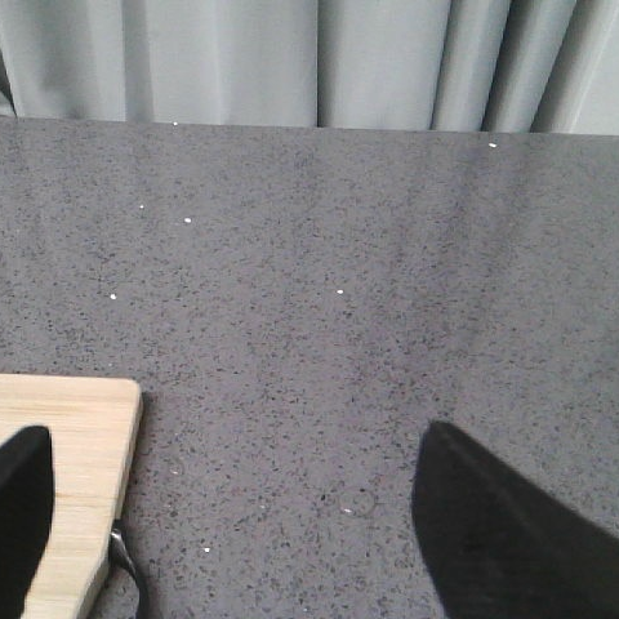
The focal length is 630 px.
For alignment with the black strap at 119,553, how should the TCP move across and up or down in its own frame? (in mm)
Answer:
Left by 55 millimeters and down by 134 millimeters
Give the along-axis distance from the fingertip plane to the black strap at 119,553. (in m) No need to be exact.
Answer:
0.12 meters
